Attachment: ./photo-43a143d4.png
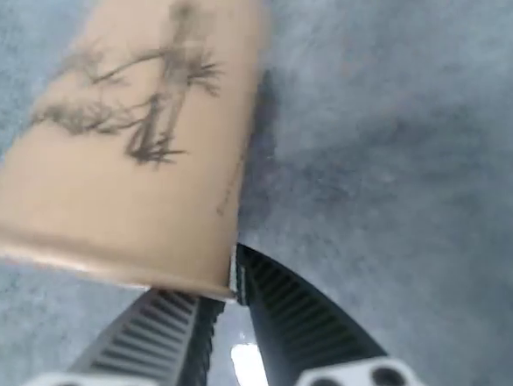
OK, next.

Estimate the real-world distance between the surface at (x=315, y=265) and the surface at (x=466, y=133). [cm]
7.5

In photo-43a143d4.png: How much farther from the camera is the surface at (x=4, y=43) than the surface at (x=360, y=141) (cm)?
2.9

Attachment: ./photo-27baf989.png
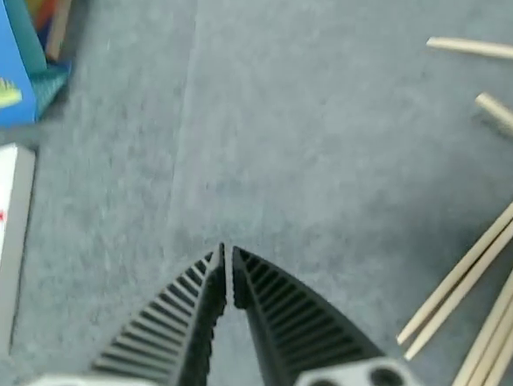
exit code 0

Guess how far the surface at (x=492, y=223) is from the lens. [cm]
23.6

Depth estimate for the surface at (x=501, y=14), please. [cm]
27.7

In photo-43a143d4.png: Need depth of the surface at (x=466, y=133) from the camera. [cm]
14.4

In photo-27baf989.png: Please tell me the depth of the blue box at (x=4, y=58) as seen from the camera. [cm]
36.1

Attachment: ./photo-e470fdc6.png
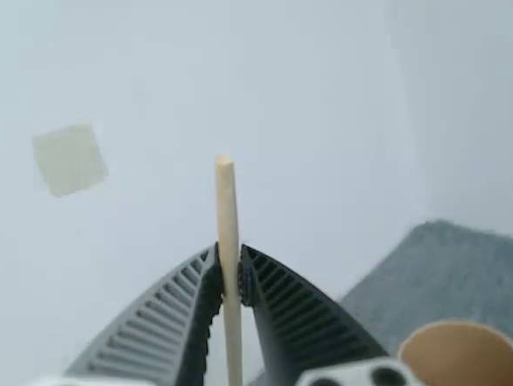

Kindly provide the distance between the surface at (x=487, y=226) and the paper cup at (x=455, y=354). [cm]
46.8

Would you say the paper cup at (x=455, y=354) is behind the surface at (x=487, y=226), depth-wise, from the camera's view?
no

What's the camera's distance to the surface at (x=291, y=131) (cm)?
52.7

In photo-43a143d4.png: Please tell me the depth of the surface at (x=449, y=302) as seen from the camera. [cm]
14.8

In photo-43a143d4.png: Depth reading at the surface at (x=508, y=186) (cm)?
14.2

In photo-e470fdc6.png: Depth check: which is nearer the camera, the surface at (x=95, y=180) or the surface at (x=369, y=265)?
surface at (x=95, y=180)

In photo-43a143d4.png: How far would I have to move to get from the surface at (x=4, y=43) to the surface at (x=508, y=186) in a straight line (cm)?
21.9

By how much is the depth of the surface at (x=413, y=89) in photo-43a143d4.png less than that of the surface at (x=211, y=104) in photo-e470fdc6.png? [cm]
30.2

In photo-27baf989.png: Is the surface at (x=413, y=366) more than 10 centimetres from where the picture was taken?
yes

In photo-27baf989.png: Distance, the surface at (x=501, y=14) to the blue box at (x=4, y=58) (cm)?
41.2

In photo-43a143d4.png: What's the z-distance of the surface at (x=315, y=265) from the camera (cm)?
15.7

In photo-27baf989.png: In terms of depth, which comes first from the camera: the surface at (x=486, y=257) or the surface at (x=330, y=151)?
surface at (x=486, y=257)

